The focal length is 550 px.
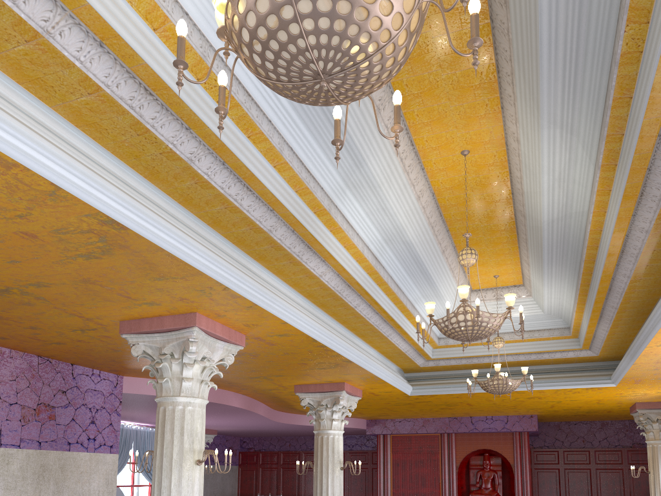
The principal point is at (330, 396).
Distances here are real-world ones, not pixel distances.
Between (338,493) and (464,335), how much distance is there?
573cm

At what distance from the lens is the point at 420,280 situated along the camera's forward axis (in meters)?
8.37

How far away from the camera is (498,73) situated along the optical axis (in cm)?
471

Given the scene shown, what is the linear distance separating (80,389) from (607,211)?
784 centimetres

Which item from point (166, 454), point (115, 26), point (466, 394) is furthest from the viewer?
point (466, 394)

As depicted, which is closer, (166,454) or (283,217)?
(283,217)

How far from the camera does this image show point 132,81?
3.37 m

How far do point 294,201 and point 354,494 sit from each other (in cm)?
1525

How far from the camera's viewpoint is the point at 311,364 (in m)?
8.75

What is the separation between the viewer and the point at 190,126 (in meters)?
3.84

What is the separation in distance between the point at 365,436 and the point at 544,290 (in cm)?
1143

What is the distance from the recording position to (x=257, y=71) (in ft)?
6.58

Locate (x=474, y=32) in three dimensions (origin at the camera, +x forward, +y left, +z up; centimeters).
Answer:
(188, -49, 124)

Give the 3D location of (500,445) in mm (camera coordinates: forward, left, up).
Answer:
(16026, -4931, -1427)

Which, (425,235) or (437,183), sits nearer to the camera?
(437,183)

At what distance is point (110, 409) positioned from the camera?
9584 millimetres

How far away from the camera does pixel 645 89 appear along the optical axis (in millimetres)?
3504

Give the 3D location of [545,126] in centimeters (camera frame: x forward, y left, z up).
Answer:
(469, -182, 229)

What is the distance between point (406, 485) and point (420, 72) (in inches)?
527

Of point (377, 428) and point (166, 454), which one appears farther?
point (377, 428)

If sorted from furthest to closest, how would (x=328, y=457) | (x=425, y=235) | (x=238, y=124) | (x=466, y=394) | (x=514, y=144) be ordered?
1. (x=466, y=394)
2. (x=328, y=457)
3. (x=425, y=235)
4. (x=514, y=144)
5. (x=238, y=124)

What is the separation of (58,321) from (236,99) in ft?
12.2

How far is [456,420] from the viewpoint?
1624 cm
